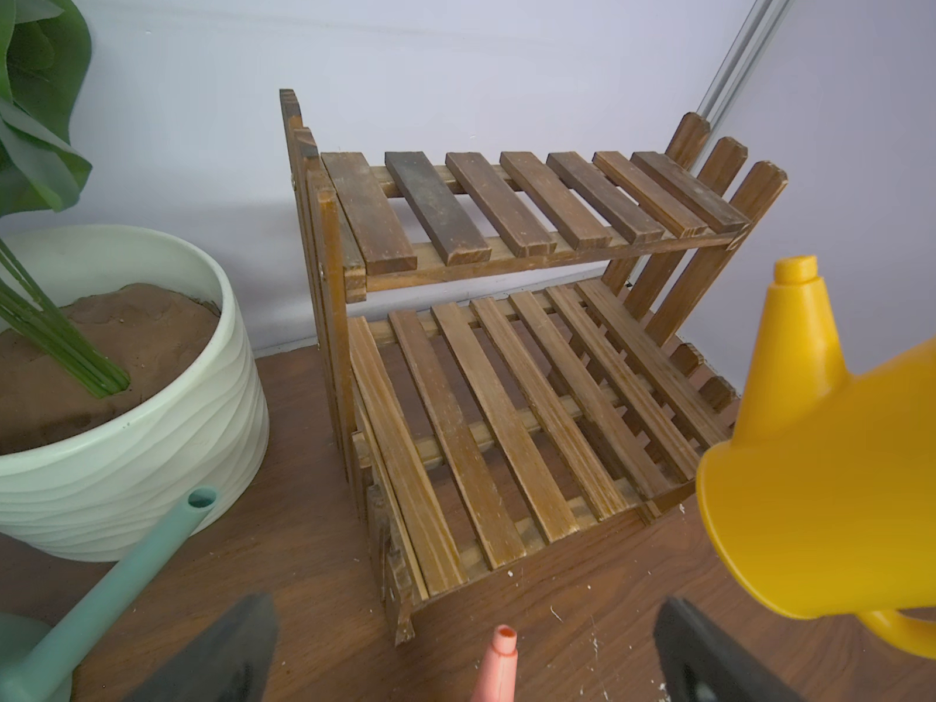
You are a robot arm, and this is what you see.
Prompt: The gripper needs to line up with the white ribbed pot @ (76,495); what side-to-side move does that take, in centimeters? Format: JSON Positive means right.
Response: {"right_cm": -22.3}

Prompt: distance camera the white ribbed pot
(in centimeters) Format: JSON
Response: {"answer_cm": 22.9}

